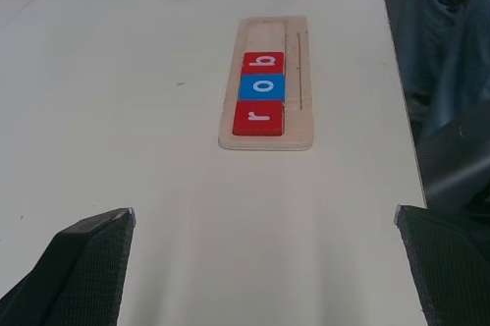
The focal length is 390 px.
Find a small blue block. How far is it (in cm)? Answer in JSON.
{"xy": [256, 86], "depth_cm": 26.3}
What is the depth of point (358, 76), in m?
0.27
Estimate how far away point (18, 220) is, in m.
0.21
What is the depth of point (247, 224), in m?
0.20
